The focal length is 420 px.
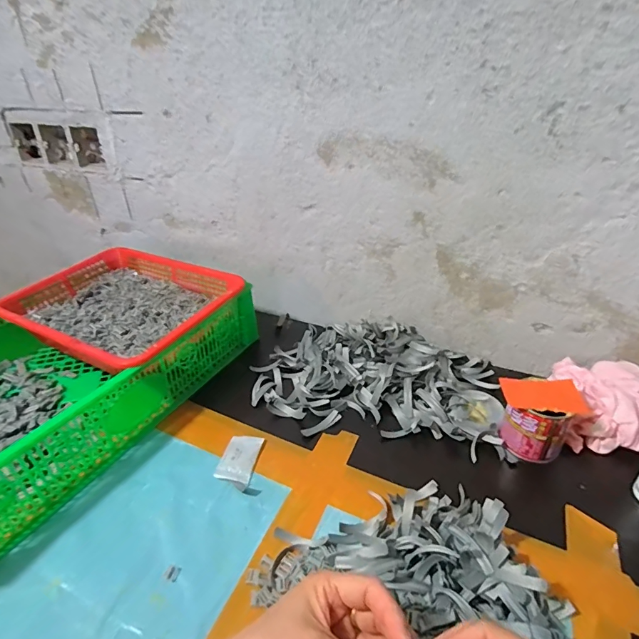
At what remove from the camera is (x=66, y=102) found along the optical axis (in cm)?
71.8

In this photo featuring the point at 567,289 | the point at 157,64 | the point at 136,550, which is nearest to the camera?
the point at 136,550

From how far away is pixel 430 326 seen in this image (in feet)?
2.090

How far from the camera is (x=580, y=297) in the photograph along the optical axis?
52.9 cm

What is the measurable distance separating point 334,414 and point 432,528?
183 mm

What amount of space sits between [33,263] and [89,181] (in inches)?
16.89

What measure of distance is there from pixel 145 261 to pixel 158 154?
0.181 metres

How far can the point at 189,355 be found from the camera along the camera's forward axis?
1.827 ft

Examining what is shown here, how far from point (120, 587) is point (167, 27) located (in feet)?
2.215

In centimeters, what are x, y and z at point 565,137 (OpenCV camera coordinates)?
(26.7, -19.6, 45.7)

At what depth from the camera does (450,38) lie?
45.8cm

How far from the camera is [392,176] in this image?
1.810 feet

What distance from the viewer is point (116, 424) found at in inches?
18.87

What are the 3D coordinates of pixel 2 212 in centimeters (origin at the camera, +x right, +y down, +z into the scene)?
(-77.7, -26.2, 101.7)

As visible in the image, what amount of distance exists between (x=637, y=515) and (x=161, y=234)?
0.815 metres

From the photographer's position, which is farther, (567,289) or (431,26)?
(567,289)

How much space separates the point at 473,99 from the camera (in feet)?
1.564

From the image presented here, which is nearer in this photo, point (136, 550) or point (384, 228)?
point (136, 550)

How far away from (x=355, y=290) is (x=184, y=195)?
1.119 ft

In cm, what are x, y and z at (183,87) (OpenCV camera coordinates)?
(-20.0, -34.0, 61.6)

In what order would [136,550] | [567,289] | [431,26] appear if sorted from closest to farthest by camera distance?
[136,550], [431,26], [567,289]

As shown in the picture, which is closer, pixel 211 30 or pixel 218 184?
pixel 211 30

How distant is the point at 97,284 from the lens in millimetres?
687
